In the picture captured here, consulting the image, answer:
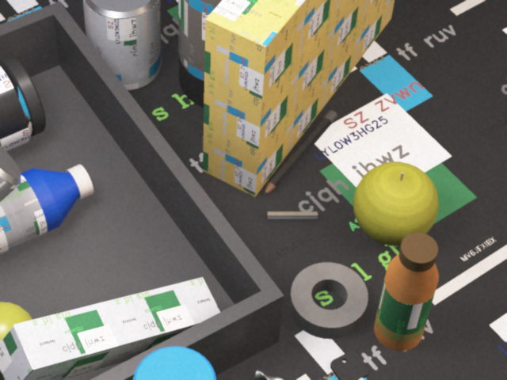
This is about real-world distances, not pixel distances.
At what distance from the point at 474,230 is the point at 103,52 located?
39.6cm

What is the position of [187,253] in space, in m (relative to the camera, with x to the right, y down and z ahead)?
(-0.060, 0.058, 1.161)

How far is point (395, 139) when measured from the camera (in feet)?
4.127

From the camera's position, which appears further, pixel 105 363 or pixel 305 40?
pixel 305 40

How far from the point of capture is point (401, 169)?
1146 millimetres

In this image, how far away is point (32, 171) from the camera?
114.1cm

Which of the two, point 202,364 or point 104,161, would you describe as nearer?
point 202,364

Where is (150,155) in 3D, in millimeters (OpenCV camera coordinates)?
(-94, -31, 1161)

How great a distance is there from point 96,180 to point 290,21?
10.34 inches

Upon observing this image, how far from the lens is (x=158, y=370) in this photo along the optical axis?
36.03 inches

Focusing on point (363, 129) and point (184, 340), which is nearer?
point (184, 340)

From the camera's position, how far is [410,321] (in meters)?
1.072

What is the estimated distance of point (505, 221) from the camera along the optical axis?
3.946 ft

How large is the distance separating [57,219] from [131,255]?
0.074m

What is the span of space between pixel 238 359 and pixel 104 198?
214mm

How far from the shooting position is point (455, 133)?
126.6 centimetres

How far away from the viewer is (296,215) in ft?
3.897

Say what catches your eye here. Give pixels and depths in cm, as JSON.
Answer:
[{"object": "bottle", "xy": [40, 203], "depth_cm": 112.5}, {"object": "pencil", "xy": [301, 151], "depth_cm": 123.1}]
